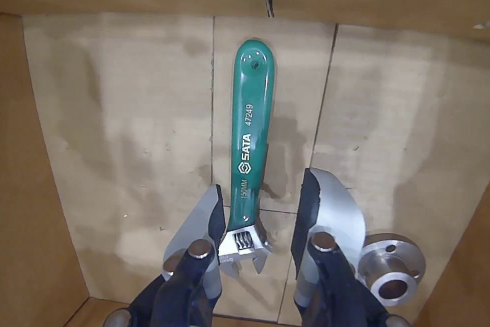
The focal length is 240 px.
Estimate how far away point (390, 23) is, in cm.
10.3
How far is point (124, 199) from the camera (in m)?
0.169
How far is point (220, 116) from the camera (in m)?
0.140
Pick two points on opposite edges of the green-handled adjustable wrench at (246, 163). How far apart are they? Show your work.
Real size ≈ 13.3 cm
Opposite edges: (244, 259), (249, 40)
Apparent size = sqrt((249 - 244)^2 + (259 - 40)^2) = 219 px
